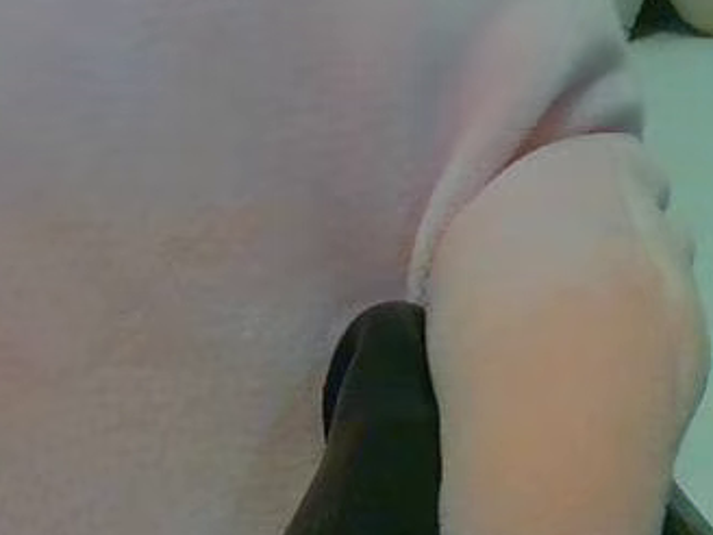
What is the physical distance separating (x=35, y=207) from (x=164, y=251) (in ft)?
0.050

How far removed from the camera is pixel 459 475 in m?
0.062

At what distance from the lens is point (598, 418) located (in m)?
0.062

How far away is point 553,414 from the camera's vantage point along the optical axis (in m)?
0.062

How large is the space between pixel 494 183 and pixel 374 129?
0.017 meters

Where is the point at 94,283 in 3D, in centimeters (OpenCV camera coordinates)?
(-2.9, 0.2, 10.2)

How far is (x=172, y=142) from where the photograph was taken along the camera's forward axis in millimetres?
106

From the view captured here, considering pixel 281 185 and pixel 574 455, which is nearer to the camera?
pixel 574 455

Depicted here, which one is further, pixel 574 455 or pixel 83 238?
pixel 83 238

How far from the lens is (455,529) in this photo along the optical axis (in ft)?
0.195

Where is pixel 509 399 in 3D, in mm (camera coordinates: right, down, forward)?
(11, 10, 65)

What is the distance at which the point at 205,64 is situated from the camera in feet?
0.352

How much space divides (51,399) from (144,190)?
0.026 m

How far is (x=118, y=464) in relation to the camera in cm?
9.5

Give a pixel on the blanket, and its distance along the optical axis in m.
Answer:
(561, 366), 0.065 m

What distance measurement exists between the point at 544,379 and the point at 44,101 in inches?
2.78

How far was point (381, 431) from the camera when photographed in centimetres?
6.7
